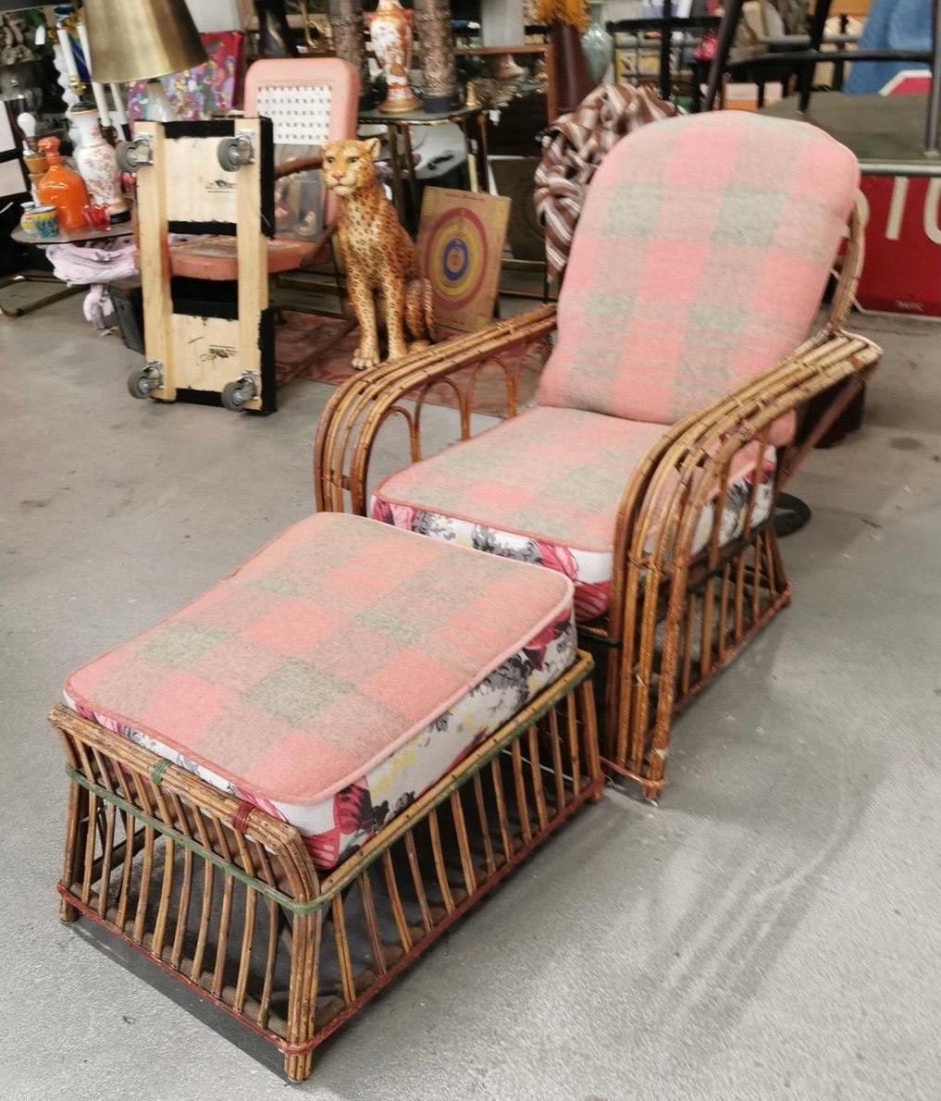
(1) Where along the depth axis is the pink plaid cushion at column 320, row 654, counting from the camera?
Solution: I'd say 7.9 feet.
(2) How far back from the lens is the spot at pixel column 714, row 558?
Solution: It's about 8.9 feet away.
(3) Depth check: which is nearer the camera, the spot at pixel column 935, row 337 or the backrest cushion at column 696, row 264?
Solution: The backrest cushion at column 696, row 264 is closest.
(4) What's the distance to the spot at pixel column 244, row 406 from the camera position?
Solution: Maybe 13.2 feet.
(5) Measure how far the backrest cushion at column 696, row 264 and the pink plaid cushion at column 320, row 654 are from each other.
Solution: Straight line: 3.4 feet.
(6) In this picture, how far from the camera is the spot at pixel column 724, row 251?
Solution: 9.4 feet from the camera.
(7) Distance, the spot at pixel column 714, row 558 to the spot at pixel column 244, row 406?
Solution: Just about 5.5 feet.
